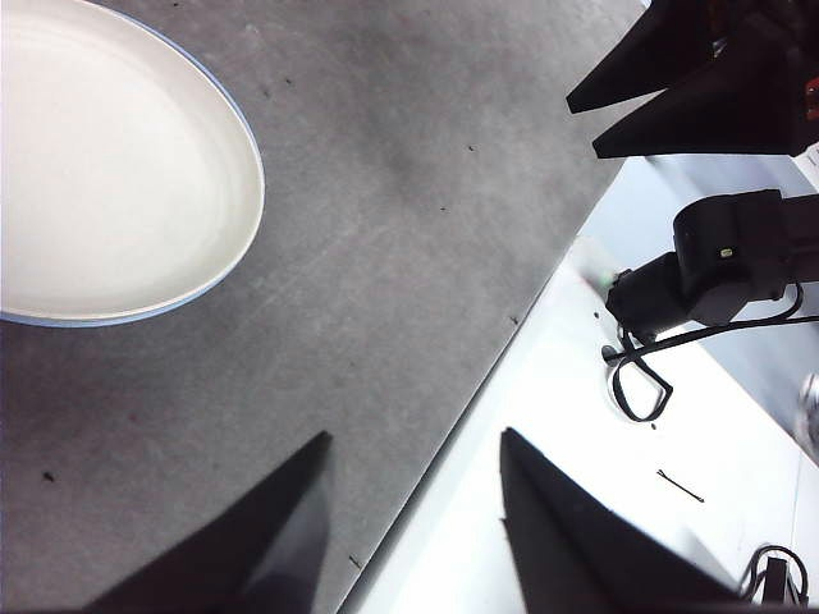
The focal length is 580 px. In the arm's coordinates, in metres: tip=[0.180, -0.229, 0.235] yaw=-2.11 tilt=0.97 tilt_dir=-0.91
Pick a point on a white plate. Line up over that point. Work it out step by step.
White plate: at (108, 168)
Spot straight below the gripper: (218, 559)
Offset right in the image: about -0.095 m
Offset up in the image: about 0.187 m
Image right, in the arm's axes = (cos(yaw), sin(yaw)) = (cos(-2.11), sin(-2.11)) = (-0.513, -0.858)
Image up, in the arm's axes = (-sin(yaw), cos(yaw)) = (0.858, -0.513)
Move = offset right * image right + offset up * image up = -0.095 * (-0.513, -0.858) + 0.187 * (0.858, -0.513) = (0.209, -0.014) m
Target = tip + move = (0.180, -0.229) + (0.209, -0.014) = (0.389, -0.243) m
Length of the move = sqrt(0.209^2 + (-0.014)^2) = 0.209 m
Lined up before moving (within 0.02 m)? 0.209 >= 0.02, so no
